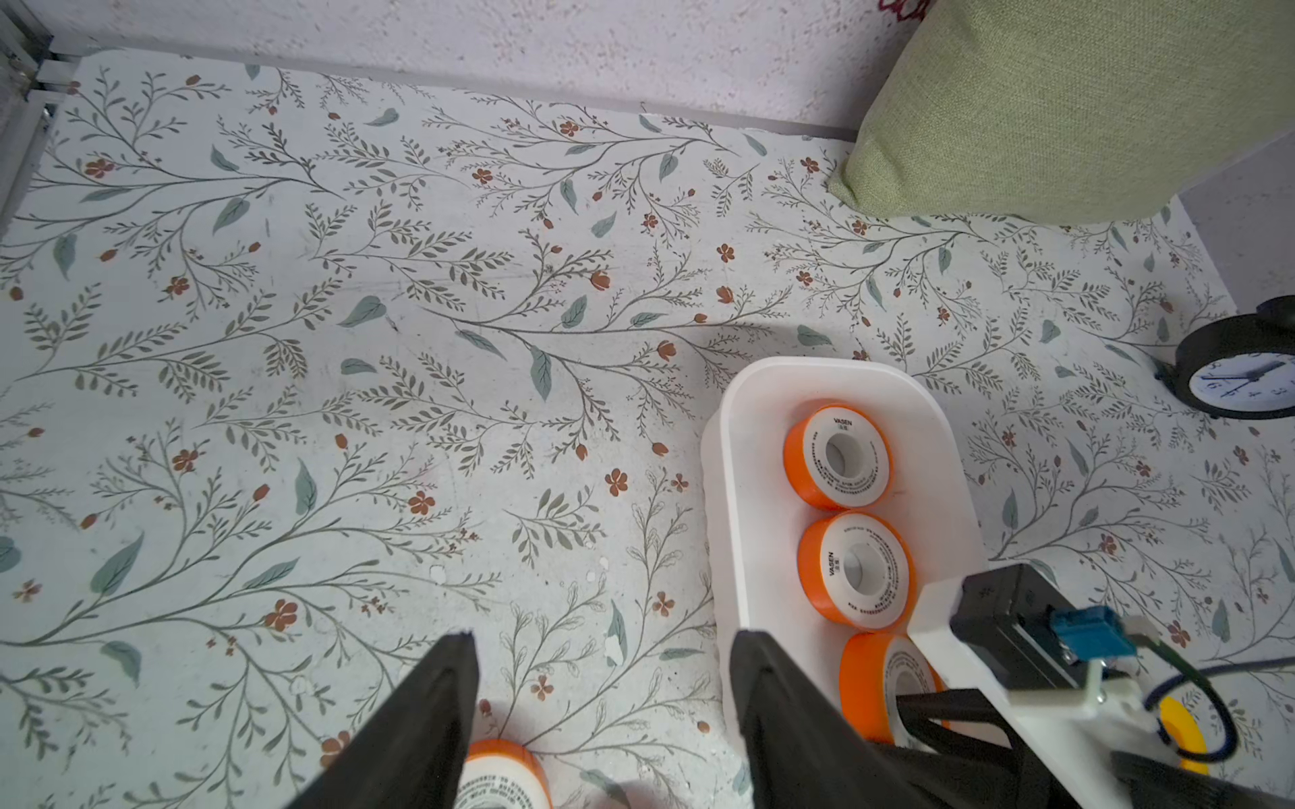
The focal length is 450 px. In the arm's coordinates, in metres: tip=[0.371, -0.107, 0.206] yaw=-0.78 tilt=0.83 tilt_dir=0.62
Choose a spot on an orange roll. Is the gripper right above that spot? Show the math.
Orange roll: at (883, 664)
Spot straight below the gripper: (559, 605)
Error right in the picture ≈ 0.185 m
Error up in the picture ≈ -0.031 m
Picture right, in the arm's axes = (cos(yaw), sin(yaw)) = (cos(-0.78), sin(-0.78)) = (0.711, -0.703)
Picture up, in the arm's axes = (-sin(yaw), cos(yaw)) = (0.703, 0.711)
Move = error right × picture right + error up × picture up = 0.185 × (0.711, -0.703) + (-0.031) × (0.703, 0.711) = (0.110, -0.152) m
New position = tip + move = (0.371, -0.107) + (0.110, -0.152) = (0.481, -0.259) m
Length of the move = √(0.110² + (-0.152)²) = 0.188 m
Lined up (within 0.02 m)? 0.188 ≥ 0.02, so no
